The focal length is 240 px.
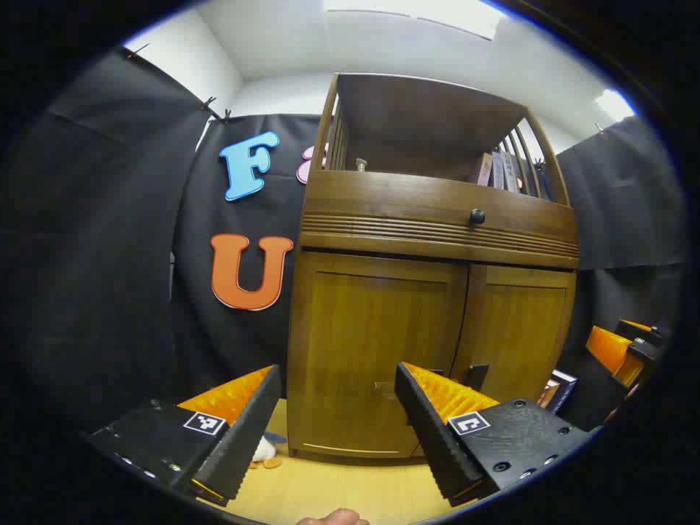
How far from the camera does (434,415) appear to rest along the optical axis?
0.07 metres

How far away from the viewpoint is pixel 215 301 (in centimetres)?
77.5

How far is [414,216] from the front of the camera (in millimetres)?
345

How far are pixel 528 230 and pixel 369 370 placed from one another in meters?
0.41

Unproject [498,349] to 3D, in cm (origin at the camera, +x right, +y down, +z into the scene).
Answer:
(27.8, 18.3, 34.3)

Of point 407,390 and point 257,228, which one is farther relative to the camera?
point 257,228

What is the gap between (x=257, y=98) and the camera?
35.04 inches

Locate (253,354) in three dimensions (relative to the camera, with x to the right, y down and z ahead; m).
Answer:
(-0.368, 0.398, 0.777)

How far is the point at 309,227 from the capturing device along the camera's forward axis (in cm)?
34.7

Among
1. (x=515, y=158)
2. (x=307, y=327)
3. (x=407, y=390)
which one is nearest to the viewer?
(x=407, y=390)

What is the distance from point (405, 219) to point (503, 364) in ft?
1.20

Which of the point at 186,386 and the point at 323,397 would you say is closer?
the point at 323,397

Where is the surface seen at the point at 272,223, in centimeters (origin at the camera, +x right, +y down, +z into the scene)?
(-28.0, -16.1, 79.9)

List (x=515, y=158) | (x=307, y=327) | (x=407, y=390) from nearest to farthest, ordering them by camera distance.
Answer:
(x=407, y=390)
(x=307, y=327)
(x=515, y=158)

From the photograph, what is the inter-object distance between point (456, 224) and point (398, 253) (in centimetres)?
11.6

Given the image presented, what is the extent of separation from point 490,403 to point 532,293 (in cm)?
39.1

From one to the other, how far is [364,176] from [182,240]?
32.43 inches

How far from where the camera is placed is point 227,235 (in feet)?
2.58

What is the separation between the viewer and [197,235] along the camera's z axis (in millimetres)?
777

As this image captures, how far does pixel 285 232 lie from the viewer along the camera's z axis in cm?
80.2

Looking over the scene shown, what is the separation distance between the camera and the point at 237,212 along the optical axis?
31.17 inches

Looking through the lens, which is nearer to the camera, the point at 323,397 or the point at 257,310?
the point at 323,397

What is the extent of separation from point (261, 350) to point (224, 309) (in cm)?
22.3
